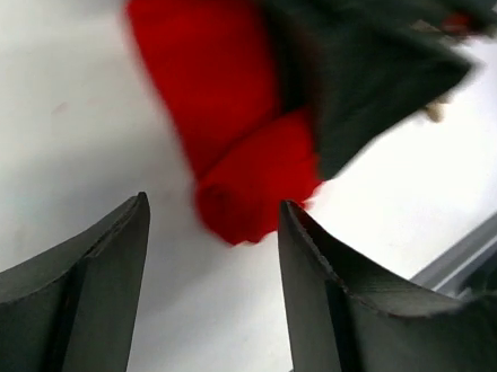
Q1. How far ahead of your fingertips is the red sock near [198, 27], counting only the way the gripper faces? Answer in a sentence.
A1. Only counting the approach direction, the red sock near [198, 27] is forward of the fingertip plane by 8.2cm.

